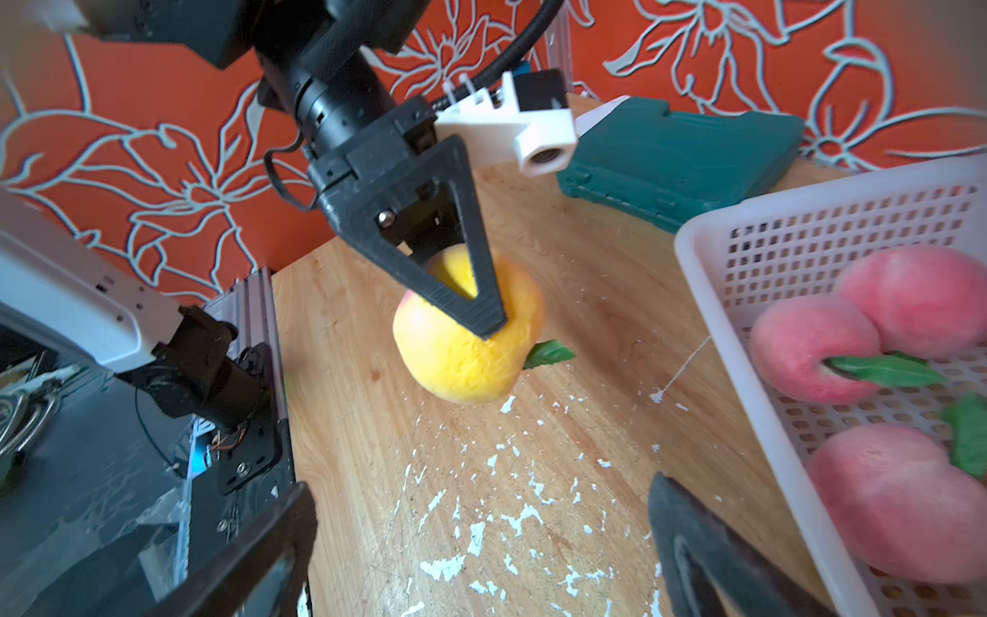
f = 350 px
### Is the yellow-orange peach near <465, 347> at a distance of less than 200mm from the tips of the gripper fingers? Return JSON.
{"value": true}

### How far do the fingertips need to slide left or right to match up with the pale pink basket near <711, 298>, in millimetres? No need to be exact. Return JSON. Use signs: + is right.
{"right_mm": 159}

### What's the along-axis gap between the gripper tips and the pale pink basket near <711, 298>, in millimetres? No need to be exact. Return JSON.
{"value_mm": 157}

